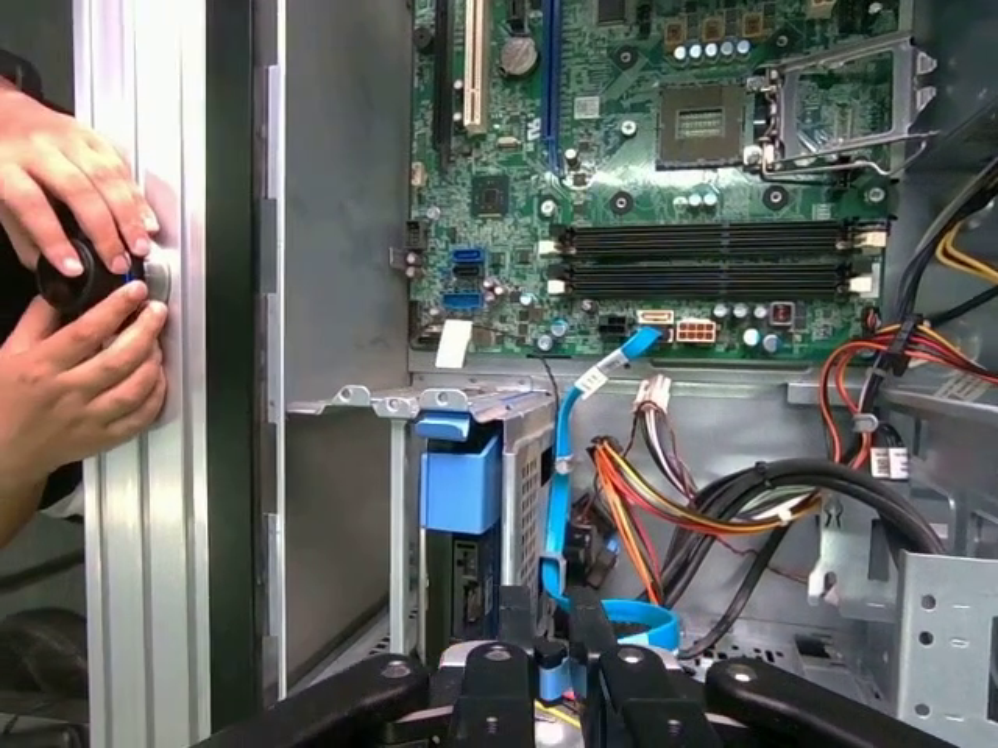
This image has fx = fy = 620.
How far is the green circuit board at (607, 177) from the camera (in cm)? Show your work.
Physical size ≈ 24.4 cm
Opposite edges: (412, 174), (889, 183)
Size in pixels = √((889 - 412)² + (183 - 174)²) = 477 px
Depth = focal length · physical size / size in pixels = 620 · 24.4 / 477 = 31.7 cm
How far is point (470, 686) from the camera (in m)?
0.103
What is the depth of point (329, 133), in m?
0.283
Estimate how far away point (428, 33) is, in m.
0.343
